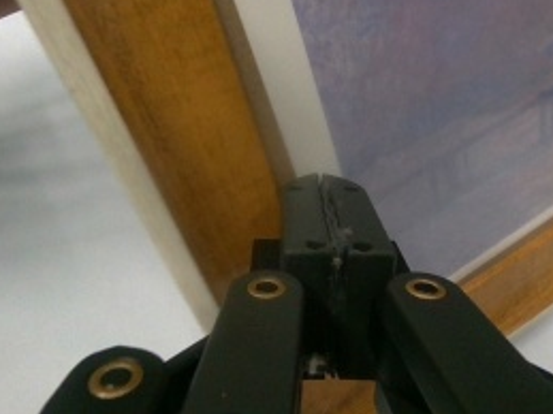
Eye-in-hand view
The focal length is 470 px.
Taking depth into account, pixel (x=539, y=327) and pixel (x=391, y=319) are 5 inches apart.
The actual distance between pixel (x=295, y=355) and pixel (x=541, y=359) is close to 6 inches.
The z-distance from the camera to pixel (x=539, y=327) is 7 inches.
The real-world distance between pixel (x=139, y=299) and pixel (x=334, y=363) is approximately 5 inches.
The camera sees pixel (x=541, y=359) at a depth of 6 inches.
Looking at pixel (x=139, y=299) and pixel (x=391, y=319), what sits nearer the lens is pixel (x=391, y=319).
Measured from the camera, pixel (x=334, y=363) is 3 inches away.
